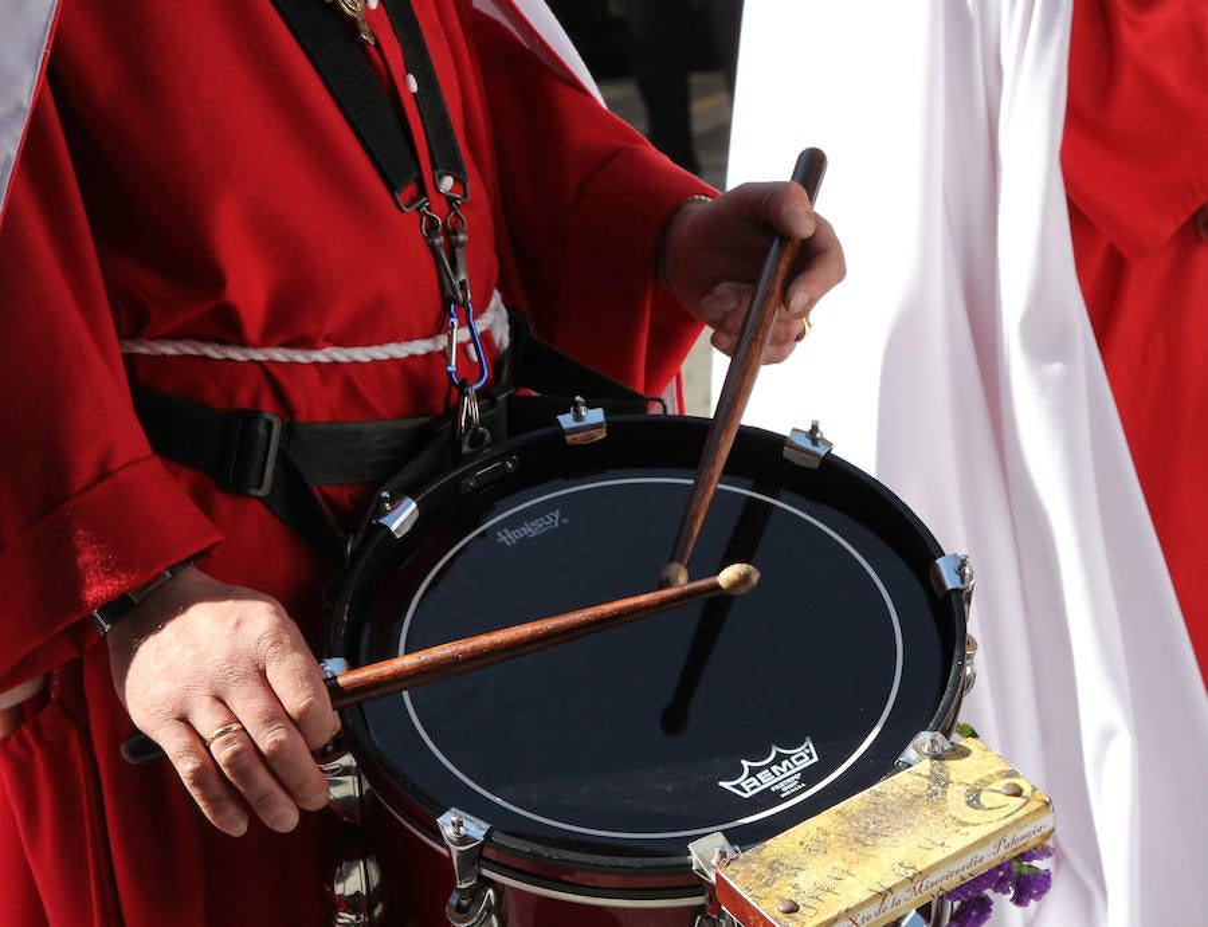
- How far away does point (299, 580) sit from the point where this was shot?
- 128.1 centimeters.
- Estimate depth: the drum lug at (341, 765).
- 115.7 centimeters.
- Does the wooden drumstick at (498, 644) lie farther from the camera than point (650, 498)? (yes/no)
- No.
